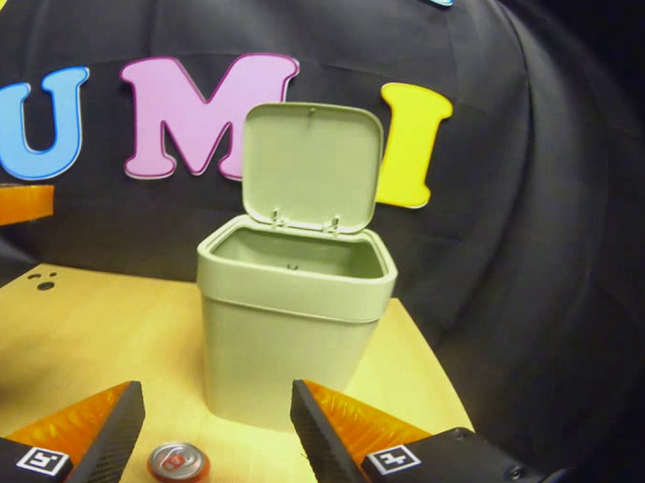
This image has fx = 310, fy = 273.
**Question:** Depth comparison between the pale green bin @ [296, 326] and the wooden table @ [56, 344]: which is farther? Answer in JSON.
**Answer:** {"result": "wooden table"}

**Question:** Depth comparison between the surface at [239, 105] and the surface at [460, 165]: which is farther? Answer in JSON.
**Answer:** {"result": "surface at [460, 165]"}

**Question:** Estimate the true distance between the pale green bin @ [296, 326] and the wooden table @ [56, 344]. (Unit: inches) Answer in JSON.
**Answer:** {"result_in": 19.6}

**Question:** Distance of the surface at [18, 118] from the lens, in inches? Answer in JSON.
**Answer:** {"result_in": 14.2}

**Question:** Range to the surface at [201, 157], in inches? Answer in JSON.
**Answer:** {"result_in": 21.4}

